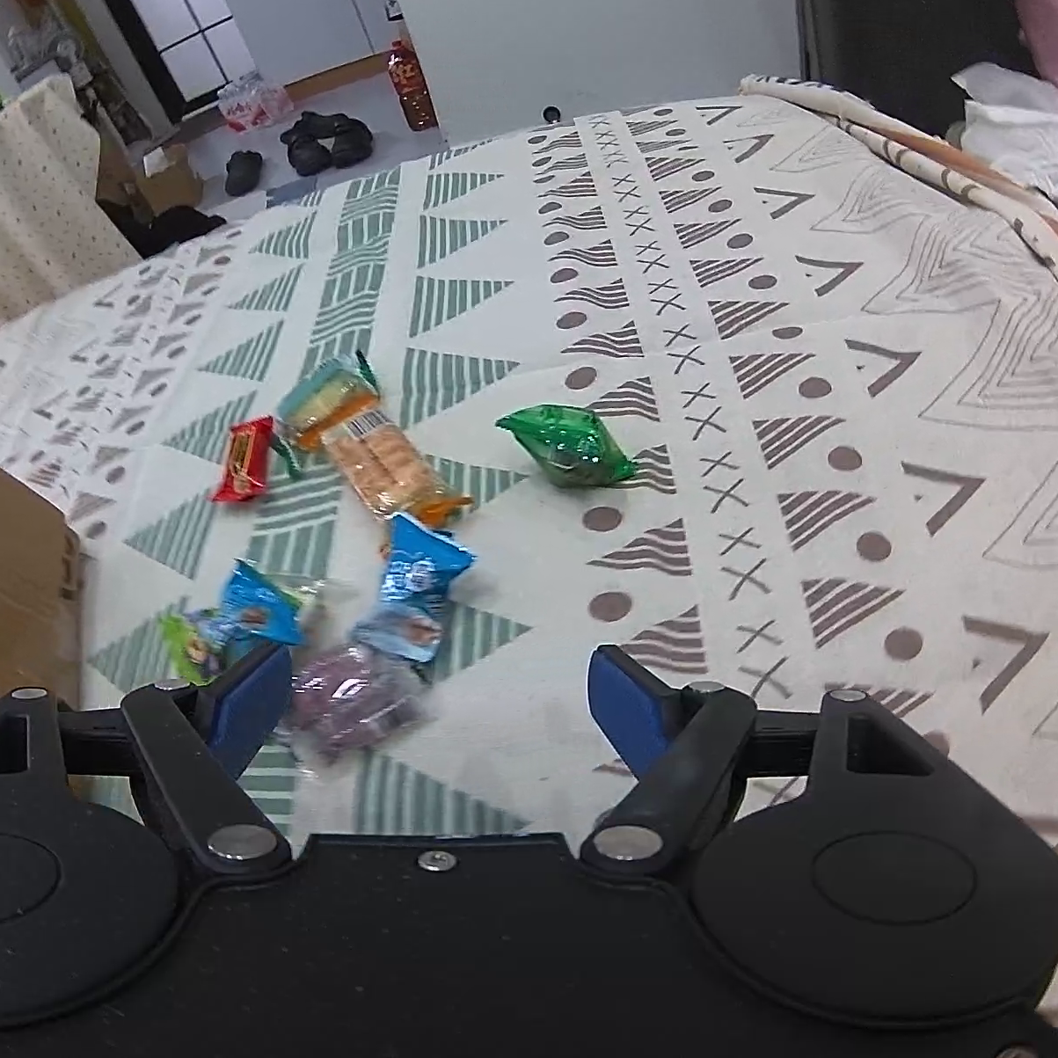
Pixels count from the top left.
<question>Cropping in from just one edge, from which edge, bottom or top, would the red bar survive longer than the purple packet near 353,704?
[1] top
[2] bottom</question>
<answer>[2] bottom</answer>
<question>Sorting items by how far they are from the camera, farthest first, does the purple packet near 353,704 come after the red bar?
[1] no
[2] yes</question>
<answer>[2] yes</answer>
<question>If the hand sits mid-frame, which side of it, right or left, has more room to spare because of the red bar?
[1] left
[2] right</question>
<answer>[2] right</answer>
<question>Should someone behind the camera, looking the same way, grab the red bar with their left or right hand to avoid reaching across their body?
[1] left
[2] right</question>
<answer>[1] left</answer>
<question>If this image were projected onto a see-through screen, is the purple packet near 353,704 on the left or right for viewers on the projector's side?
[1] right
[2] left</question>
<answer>[2] left</answer>
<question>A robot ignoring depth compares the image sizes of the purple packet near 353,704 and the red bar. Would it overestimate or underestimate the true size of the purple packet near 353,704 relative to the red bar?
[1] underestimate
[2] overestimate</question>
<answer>[2] overestimate</answer>
